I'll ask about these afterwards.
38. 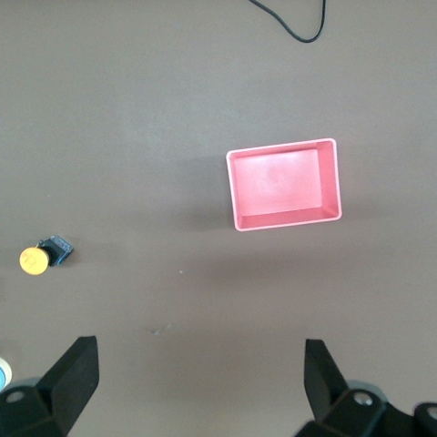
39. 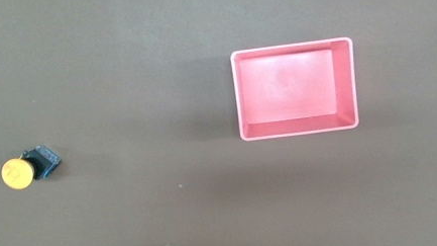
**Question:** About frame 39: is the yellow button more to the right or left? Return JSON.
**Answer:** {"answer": "left"}

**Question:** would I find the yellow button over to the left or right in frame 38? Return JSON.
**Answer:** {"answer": "left"}

